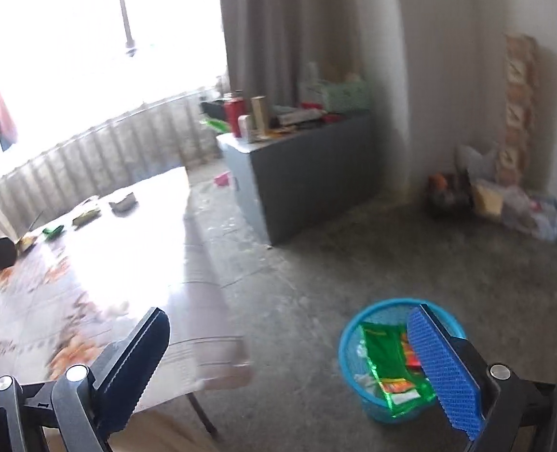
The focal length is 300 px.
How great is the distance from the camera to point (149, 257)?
0.377m

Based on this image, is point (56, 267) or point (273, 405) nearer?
point (56, 267)

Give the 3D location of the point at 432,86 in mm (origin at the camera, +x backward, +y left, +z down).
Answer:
(-1039, -650, -601)

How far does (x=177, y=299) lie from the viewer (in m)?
0.301

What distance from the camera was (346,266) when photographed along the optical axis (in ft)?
3.196

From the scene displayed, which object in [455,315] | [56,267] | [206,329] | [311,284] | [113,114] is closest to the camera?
[206,329]

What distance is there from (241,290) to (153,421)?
2.337 ft

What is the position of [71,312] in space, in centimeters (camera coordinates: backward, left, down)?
(-30.7, 27.3, 11.2)

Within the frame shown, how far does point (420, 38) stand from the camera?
91.0 centimetres

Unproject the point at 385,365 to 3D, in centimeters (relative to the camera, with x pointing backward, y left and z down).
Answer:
(-45.0, -18.5, 24.4)

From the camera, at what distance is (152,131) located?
6.658ft

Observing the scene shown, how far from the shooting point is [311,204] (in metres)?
1.171

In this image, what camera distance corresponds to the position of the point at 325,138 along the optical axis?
1.073 meters

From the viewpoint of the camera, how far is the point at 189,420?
1.941 ft

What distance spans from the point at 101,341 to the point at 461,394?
32.4 cm

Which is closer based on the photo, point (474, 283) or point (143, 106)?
point (474, 283)

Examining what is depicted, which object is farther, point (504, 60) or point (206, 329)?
point (504, 60)

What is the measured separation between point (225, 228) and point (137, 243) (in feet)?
2.869

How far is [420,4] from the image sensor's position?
0.831 meters

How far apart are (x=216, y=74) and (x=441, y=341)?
182.3 cm

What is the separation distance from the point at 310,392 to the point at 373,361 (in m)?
0.252

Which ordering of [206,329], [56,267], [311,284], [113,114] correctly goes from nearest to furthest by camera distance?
1. [206,329]
2. [56,267]
3. [311,284]
4. [113,114]

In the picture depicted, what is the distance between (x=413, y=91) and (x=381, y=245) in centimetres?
64.1
